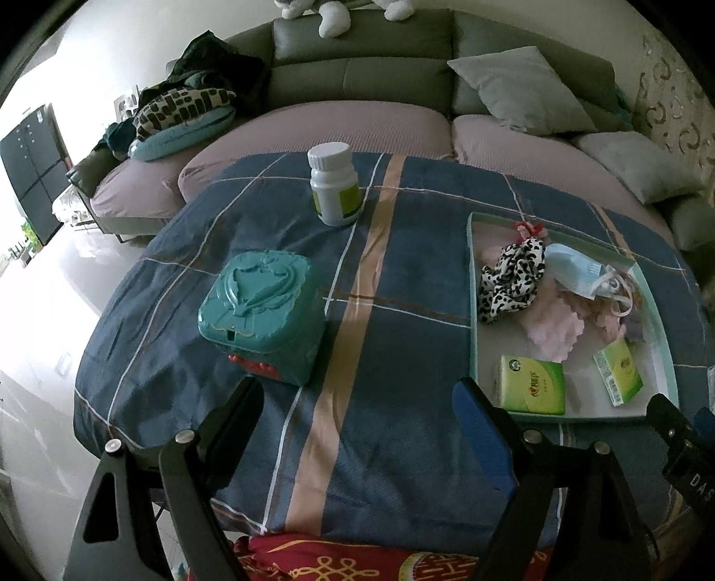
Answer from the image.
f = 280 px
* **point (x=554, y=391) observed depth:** 17.1 cm.
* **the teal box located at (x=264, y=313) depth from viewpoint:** 16.6 cm.
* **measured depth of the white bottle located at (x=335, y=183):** 29.3 cm.
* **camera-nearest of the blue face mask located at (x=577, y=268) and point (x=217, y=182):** The blue face mask located at (x=577, y=268).
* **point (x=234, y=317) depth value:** 16.6 cm.
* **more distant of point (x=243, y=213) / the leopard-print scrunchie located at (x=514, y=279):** Point (x=243, y=213).
